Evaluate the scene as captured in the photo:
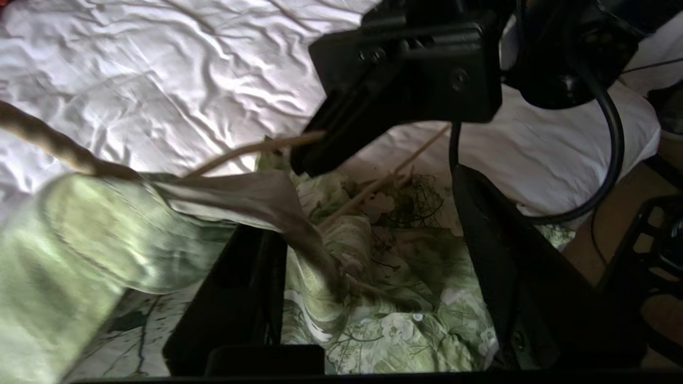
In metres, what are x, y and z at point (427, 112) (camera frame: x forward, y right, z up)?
(0.188, 0.046, 0.046)

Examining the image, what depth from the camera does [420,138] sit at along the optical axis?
20.85 inches

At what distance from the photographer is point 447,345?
0.421 meters

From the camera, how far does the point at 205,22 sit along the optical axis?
612 mm

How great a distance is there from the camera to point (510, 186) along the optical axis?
1.611 feet

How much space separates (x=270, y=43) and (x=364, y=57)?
0.463m

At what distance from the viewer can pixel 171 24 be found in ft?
2.009

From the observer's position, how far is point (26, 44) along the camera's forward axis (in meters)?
0.612

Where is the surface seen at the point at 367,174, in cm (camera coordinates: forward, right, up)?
(49.5, 3.7, 3.1)

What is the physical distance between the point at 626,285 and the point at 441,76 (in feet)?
1.409

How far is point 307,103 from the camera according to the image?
548 mm

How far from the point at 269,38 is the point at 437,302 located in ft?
1.630

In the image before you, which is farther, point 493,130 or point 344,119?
point 493,130

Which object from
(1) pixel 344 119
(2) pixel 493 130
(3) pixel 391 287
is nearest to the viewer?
(1) pixel 344 119

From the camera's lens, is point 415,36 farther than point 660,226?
No

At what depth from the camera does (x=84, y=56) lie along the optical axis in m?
0.600

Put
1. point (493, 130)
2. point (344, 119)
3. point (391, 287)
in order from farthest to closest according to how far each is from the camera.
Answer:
1. point (493, 130)
2. point (391, 287)
3. point (344, 119)

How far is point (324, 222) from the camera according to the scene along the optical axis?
16.28 inches

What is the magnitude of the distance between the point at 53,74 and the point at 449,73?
0.703 meters

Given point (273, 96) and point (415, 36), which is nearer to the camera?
point (415, 36)

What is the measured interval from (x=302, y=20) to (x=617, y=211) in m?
1.149

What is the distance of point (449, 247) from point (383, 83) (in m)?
0.338

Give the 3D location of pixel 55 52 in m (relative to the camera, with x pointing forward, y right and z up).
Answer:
(0.606, -0.505, 0.255)
